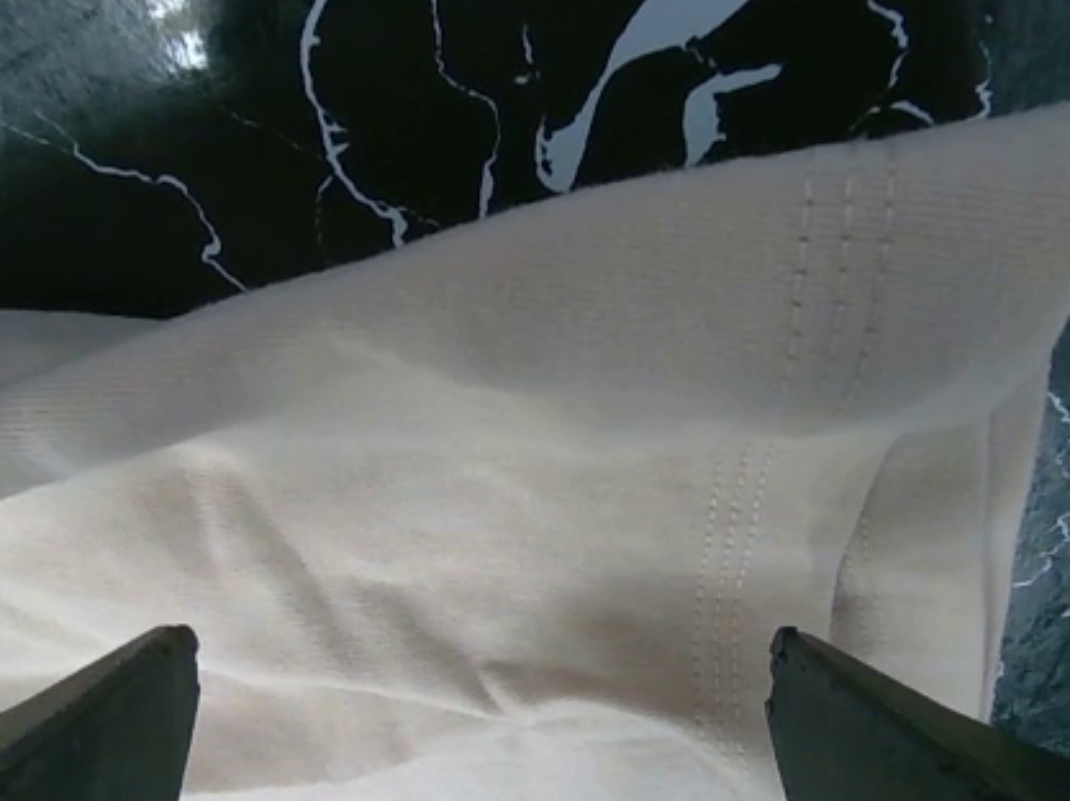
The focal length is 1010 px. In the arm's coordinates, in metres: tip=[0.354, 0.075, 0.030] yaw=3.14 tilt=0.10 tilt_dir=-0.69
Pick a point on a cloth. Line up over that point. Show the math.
Cloth: at (486, 499)
Where the gripper would land: (482, 584)
Error right in the image ≈ 0.001 m
Error up in the image ≈ 0.017 m
Image right, in the arm's axes = (cos(yaw), sin(yaw)) = (cos(3.14), sin(3.14)) = (-1.000, 0.002)
Image up, in the arm's axes = (-sin(yaw), cos(yaw)) = (-0.002, -1.000)
Move = error right × image right + error up × image up = 0.001 × (-1.000, 0.002) + 0.017 × (-0.002, -1.000) = (-0.001, -0.017) m
Goal = tip + move = (0.354, 0.075) + (-0.001, -0.017) = (0.353, 0.058) m
Distance to move = √((-0.001)² + (-0.017)²) = 0.017 m
Lined up before moving (within 0.02 m)? 0.017 < 0.02, so yes
